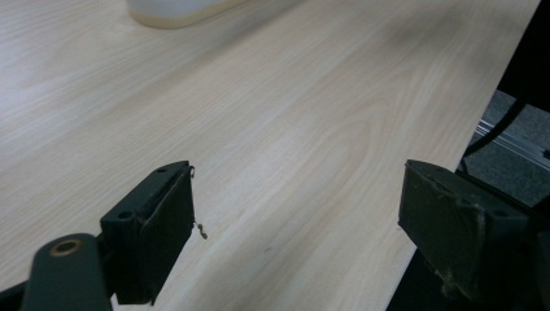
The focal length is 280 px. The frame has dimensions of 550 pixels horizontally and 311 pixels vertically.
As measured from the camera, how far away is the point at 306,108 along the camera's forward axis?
0.633 feet

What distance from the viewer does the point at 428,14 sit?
28.7 cm

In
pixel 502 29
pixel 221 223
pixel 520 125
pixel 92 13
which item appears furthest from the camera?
pixel 520 125

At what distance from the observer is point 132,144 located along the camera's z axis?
16.1 centimetres

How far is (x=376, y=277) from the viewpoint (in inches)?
5.33

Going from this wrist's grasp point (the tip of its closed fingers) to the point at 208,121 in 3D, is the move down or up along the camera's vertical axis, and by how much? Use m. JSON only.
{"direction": "up", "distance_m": 0.029}

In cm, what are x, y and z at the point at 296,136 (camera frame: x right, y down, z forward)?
(1.3, -1.2, 17.8)

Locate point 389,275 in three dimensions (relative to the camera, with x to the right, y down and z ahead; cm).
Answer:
(5.6, 5.8, 13.6)

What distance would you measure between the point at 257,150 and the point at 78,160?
9.8cm

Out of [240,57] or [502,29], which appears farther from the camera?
[502,29]

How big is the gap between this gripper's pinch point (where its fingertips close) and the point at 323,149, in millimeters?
65

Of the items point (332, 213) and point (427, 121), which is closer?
point (332, 213)

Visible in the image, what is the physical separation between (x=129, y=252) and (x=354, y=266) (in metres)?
0.109

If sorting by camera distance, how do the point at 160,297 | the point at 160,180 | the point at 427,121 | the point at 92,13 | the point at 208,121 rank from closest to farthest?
1. the point at 160,180
2. the point at 160,297
3. the point at 208,121
4. the point at 427,121
5. the point at 92,13

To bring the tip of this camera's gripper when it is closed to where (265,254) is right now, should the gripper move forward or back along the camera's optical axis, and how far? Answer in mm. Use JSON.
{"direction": "forward", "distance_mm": 21}

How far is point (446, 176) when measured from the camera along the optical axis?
8.0 centimetres

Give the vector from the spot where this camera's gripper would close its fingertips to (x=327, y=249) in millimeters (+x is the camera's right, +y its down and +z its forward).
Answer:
(17, 39, 27)

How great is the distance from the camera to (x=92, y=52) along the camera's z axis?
0.658ft

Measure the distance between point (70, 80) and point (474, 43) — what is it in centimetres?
33.9

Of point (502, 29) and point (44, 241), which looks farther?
point (502, 29)

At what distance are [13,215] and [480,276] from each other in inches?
7.19

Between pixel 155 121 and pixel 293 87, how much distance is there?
9.7 cm

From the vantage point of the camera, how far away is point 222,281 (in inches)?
4.96

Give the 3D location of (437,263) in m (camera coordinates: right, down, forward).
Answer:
(0.044, 0.030, 0.076)

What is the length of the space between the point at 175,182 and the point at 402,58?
0.225 meters

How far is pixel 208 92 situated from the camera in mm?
191

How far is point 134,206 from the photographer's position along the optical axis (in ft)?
0.220
